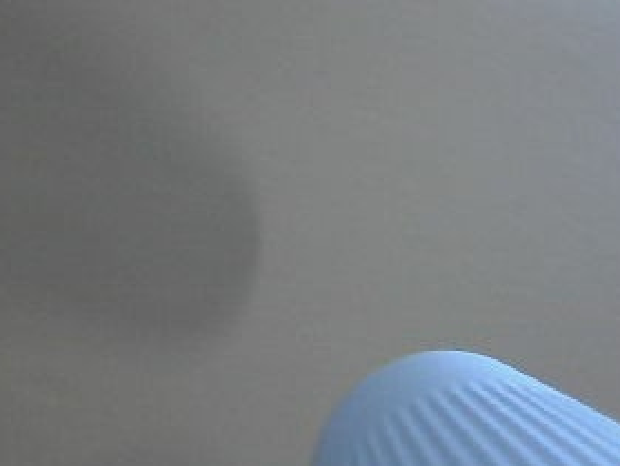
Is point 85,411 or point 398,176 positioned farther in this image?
point 398,176

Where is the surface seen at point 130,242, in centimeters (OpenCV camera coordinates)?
(-5.0, 0.3, 28.9)

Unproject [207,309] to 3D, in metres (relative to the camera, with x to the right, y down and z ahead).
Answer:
(-0.029, 0.022, 0.298)

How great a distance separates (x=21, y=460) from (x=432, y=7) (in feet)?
0.58

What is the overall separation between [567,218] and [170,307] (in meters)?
0.13

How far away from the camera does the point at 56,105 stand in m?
0.28

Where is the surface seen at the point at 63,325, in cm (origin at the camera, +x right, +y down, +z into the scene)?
(-6.8, 2.5, 28.6)

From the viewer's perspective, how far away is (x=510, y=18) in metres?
0.32

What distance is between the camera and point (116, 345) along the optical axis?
0.954 ft

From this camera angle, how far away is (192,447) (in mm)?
301

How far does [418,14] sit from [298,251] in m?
0.08

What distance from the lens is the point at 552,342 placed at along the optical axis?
333mm

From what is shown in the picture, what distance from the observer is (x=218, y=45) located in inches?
11.40

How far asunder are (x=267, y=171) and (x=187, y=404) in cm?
7.1

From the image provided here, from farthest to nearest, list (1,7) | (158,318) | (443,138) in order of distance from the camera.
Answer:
1. (443,138)
2. (158,318)
3. (1,7)

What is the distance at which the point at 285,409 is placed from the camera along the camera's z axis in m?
0.31

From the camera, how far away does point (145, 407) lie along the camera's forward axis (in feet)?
0.97

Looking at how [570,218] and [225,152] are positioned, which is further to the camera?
[570,218]

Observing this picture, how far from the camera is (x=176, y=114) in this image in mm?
288

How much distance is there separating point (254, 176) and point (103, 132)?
0.148ft

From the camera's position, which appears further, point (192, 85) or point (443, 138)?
point (443, 138)

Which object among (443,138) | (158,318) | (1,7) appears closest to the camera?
(1,7)

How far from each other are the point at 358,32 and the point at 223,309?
9.0 cm
